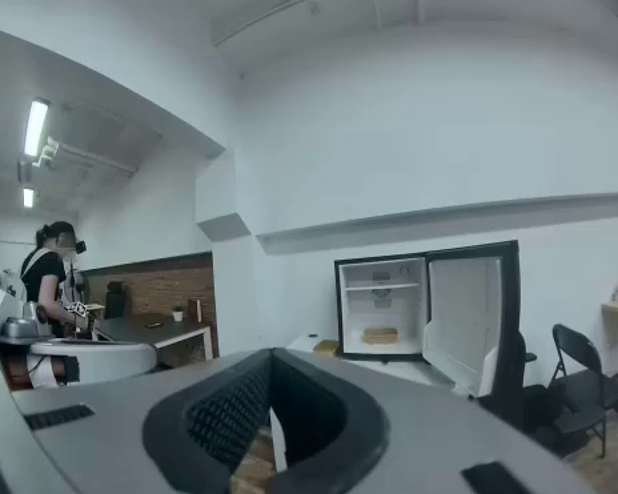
(1) What's the camera's distance to the fridge at 386,305? Use a full sentence.
Solution: The fridge at 386,305 sits 106.0 centimetres from the camera.
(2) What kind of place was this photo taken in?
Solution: It was taken indoors, in a white-walled room that looks like a workspace or lab.
(3) Find the depth of the point at 384,288. Use a full sentence.
Solution: The point at 384,288 appears at a camera distance of 92.2 centimetres.
(4) What is the distance between the point at 384,288 and the fridge at 386,305, measured point to point? Use a full sentence.
Solution: The point at 384,288 and the fridge at 386,305 are 20.0 centimetres apart.
(5) Is it the case that the point at 279,318 lies farther from the camera than the point at 420,373?
Solution: yes
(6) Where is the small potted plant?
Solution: The small potted plant is on the dark table at the left.
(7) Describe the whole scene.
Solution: A white-walled room is seen through a wide-angle camera, with grey and black equipment filling the foreground. To the right of centre, a small fridge stands with its door open, and there are dark chairs at the far right. On the left, a person in a dark top wears a headset near a dark table, with ceiling lights above.
